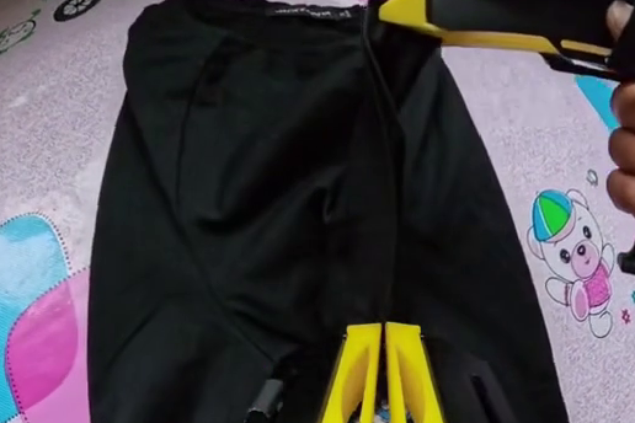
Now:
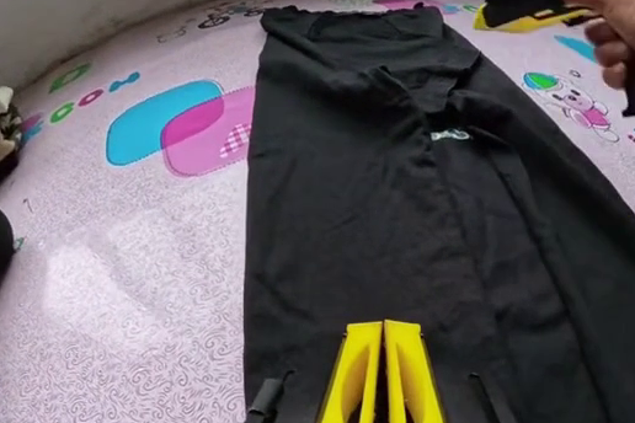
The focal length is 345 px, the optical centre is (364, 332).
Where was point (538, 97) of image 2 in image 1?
[542, 265]
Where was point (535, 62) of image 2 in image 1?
[552, 156]
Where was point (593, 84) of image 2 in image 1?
[609, 197]
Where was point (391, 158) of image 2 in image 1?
out of view
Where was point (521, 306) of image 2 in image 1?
out of view
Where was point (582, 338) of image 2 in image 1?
out of view
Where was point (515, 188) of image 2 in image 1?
out of view
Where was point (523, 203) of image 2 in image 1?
out of view
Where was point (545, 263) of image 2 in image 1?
out of view
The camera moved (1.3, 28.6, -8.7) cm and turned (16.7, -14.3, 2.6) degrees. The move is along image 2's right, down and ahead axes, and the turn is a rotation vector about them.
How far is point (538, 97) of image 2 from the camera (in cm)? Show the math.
Same point in image 1: (542, 265)
Lens distortion: too large to triangulate
Estimated depth ~ 32.3 cm
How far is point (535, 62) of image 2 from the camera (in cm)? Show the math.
Same point in image 1: (552, 156)
Lens distortion: too large to triangulate
Estimated depth ~ 37.2 cm
